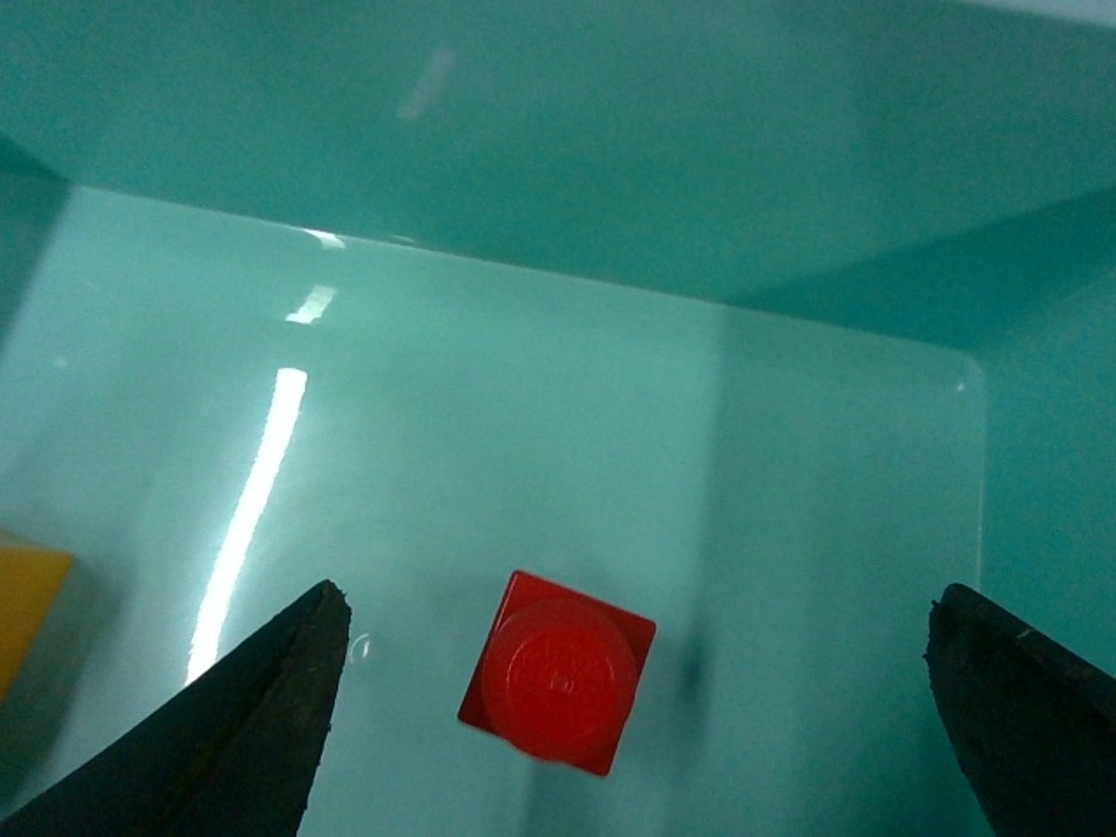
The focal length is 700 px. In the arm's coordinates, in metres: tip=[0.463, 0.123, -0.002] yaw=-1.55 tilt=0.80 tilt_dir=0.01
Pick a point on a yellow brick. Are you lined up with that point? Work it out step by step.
Yellow brick: at (32, 600)
Where the gripper would land if lowered straight down: (616, 601)
Offset right in the picture ≈ -0.134 m
Offset up in the picture ≈ -0.001 m
Picture right, in the arm's axes = (cos(yaw), sin(yaw)) = (cos(-1.55), sin(-1.55)) = (0.021, -1.000)
Picture up, in the arm's axes = (-sin(yaw), cos(yaw)) = (1.000, 0.021)
Move = offset right × picture right + offset up × picture up = -0.134 × (0.021, -1.000) + (-0.001) × (1.000, 0.021) = (-0.004, 0.134) m
New position = tip + move = (0.463, 0.123) + (-0.004, 0.134) = (0.459, 0.257) m
Distance to move = √((-0.004)² + 0.134²) = 0.134 m
Lined up (within 0.02 m)? 0.134 ≥ 0.02, so no
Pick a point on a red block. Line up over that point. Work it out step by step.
Red block: at (558, 670)
Where the gripper would land if lowered straight down: (616, 601)
Offset right in the picture ≈ -0.009 m
Offset up in the picture ≈ -0.012 m
Picture right, in the arm's axes = (cos(yaw), sin(yaw)) = (cos(-1.55), sin(-1.55)) = (0.021, -1.000)
Picture up, in the arm's axes = (-sin(yaw), cos(yaw)) = (1.000, 0.021)
Move = offset right × picture right + offset up × picture up = -0.009 × (0.021, -1.000) + (-0.012) × (1.000, 0.021) = (-0.012, 0.009) m
New position = tip + move = (0.463, 0.123) + (-0.012, 0.009) = (0.451, 0.132) m
Distance to move = √((-0.012)² + 0.009²) = 0.015 m
Lined up to begin with (within 0.02 m)? 0.015 < 0.02, so yes
